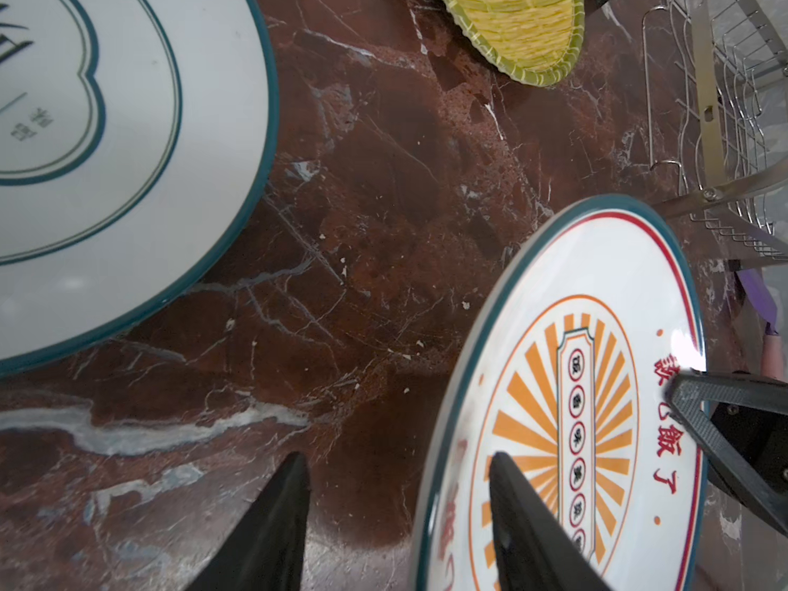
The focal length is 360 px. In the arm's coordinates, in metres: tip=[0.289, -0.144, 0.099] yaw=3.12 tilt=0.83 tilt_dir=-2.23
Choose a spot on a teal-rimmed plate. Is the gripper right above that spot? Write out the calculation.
Teal-rimmed plate: at (61, 200)
Going straight down, the gripper lands at: (401, 477)
Gap right in the image ≈ -0.090 m
Gap up in the image ≈ 0.079 m
Image right, in the arm's axes = (cos(yaw), sin(yaw)) = (cos(3.12), sin(3.12)) = (-1.000, 0.022)
Image up, in the arm's axes = (-sin(yaw), cos(yaw)) = (-0.022, -1.000)
Move = gap right × image right + gap up × image up = -0.090 × (-1.000, 0.022) + 0.079 × (-0.022, -1.000) = (0.088, -0.081) m
New position = tip + move = (0.289, -0.144) + (0.088, -0.081) = (0.377, -0.225) m
Length of the move = √(0.088² + (-0.081)²) = 0.120 m
Lined up (within 0.02 m)? 0.120 ≥ 0.02, so no
